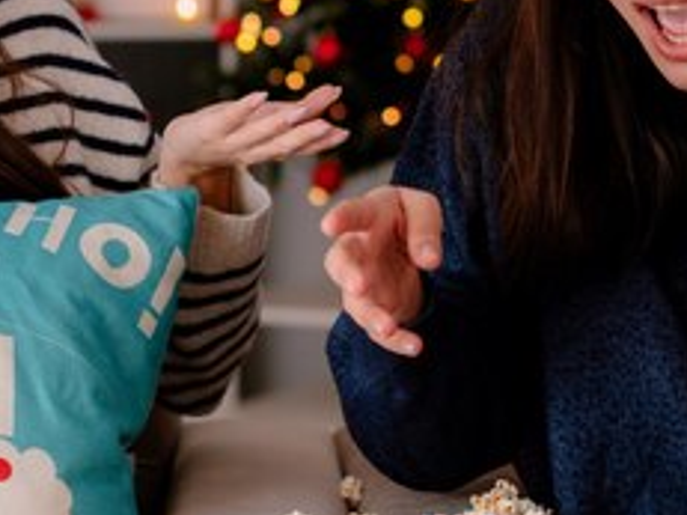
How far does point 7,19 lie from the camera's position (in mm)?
1972

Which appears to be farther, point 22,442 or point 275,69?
point 275,69

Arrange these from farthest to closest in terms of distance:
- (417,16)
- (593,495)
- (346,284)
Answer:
(417,16)
(593,495)
(346,284)

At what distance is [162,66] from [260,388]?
0.70 metres

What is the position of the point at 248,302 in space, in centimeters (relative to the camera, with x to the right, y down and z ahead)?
(-8, 4, 191)

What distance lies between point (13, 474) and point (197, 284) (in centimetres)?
32

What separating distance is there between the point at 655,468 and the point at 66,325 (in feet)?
1.51

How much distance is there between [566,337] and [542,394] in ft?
0.23

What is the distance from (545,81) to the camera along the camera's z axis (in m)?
1.66

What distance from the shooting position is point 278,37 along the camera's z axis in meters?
4.05

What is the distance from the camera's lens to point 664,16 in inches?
62.7

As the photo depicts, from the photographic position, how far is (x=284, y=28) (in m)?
4.09

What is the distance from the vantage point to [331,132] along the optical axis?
1.60 metres

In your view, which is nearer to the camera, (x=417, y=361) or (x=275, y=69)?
(x=417, y=361)

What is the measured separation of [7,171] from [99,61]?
0.19 meters

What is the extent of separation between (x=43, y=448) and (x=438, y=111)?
42cm

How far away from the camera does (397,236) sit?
1440 millimetres

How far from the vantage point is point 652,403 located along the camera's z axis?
5.39ft

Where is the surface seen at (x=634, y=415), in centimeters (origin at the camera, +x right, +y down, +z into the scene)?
(22, 12, 165)

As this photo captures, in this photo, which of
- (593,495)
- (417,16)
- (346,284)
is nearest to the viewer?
(346,284)

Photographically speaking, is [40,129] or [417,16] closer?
[40,129]

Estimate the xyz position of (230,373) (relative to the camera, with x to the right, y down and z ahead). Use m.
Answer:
(-0.10, 0.10, 1.95)

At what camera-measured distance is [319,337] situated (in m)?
4.69
